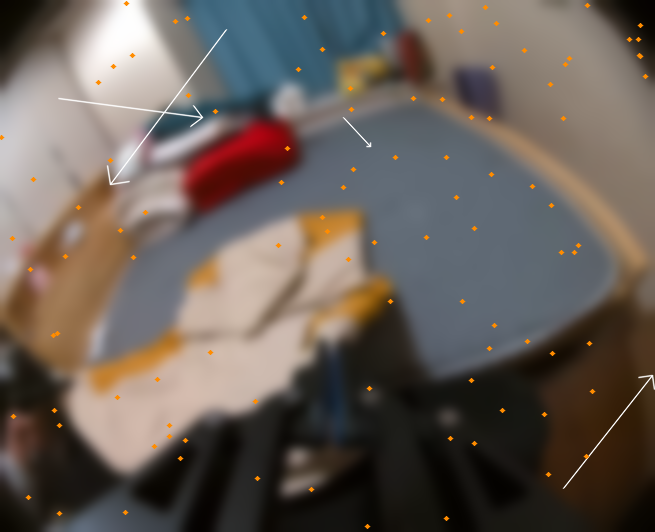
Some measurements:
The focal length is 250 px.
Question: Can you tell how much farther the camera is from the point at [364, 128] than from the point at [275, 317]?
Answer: It's 613mm farther away.

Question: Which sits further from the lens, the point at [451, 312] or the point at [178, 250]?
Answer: It's the point at [178, 250].

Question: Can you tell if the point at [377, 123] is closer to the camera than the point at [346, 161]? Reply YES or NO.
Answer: NO

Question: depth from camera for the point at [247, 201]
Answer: Maybe 1033mm.

